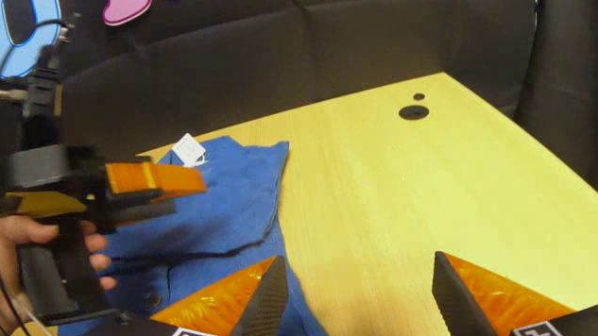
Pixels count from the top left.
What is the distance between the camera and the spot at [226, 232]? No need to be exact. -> approx. 15 in
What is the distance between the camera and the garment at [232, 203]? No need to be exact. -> approx. 17 in
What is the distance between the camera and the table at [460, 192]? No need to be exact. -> approx. 13 in
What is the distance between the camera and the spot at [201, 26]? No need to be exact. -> approx. 19 in
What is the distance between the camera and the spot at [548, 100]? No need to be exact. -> approx. 23 in
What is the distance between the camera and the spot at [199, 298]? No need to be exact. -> approx. 4 in
